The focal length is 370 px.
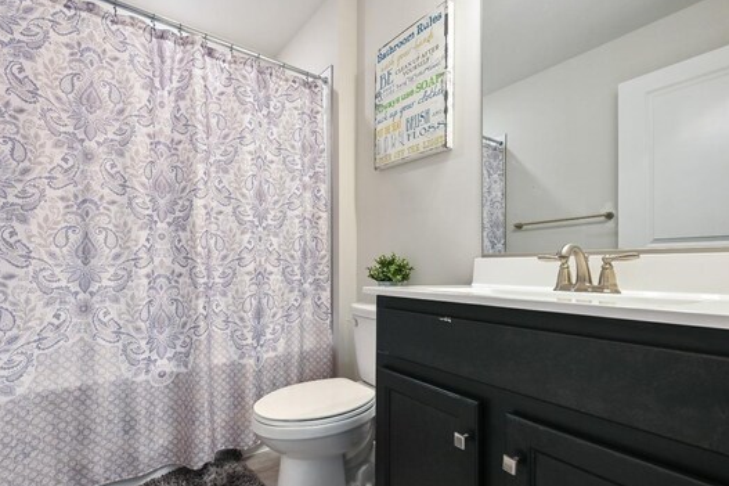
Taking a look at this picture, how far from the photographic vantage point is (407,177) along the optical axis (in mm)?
1725

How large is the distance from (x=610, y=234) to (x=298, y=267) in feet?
4.30

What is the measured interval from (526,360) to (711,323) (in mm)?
289

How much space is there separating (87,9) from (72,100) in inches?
14.1

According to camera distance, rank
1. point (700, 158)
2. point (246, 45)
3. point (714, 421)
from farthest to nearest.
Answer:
point (246, 45)
point (700, 158)
point (714, 421)

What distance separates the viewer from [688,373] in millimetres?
553

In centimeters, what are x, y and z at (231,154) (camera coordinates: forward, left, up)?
(169, 62, 40)

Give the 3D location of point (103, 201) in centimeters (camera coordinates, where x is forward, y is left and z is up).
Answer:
(136, 101, 16)

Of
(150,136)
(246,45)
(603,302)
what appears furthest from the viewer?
(246,45)

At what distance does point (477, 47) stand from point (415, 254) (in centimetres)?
84

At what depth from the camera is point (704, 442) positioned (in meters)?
0.53

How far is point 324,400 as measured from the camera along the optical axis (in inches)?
53.1

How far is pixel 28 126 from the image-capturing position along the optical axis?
1.23m

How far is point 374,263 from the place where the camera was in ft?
6.22

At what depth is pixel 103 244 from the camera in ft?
4.43

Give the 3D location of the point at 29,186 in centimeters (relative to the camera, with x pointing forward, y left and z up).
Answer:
(122, 117, 19)

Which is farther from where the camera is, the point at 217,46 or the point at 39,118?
the point at 217,46

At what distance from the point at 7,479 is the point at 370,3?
8.21 ft

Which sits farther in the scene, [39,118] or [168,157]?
[168,157]

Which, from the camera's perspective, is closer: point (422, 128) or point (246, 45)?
point (422, 128)

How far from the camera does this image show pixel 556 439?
0.68 meters

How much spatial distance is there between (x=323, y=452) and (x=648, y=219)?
1.22m

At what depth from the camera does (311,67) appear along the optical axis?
2.20m
